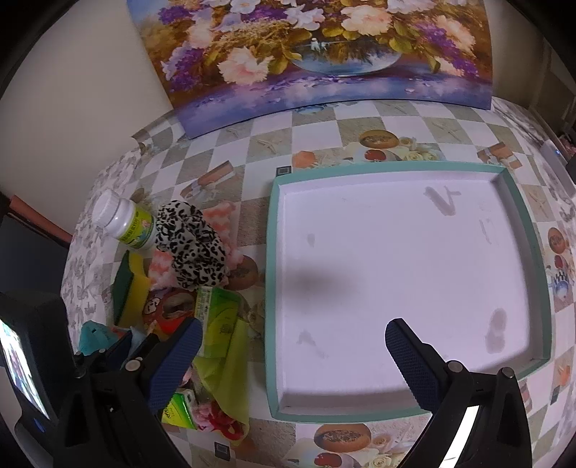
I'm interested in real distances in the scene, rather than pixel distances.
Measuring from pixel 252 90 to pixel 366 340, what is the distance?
37.4 centimetres

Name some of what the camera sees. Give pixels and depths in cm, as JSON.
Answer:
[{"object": "checkered counter", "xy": [251, 152], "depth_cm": 29.0}, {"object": "white teal-rimmed tray", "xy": [274, 288], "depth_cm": 19.4}]

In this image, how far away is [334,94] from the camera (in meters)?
0.277

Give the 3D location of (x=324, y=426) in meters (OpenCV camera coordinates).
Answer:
(0.030, 0.159, 0.156)

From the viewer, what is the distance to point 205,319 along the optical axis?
0.170 metres

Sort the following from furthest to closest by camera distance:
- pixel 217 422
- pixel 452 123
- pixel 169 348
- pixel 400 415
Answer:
pixel 452 123, pixel 217 422, pixel 400 415, pixel 169 348

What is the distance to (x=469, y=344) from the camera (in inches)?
5.64

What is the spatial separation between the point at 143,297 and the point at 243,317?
0.121 m

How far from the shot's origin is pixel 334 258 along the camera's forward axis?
0.206 m

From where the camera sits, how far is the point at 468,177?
0.189m

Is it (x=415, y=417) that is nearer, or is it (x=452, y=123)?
(x=415, y=417)

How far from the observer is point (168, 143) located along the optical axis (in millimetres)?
382

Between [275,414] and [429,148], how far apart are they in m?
0.337

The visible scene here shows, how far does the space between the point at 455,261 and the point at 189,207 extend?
0.877ft

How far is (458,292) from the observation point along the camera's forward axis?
163 mm

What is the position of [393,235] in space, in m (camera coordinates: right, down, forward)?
(0.099, -0.018, 0.198)

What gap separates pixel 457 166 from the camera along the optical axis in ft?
0.599

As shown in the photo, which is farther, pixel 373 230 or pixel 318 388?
pixel 373 230
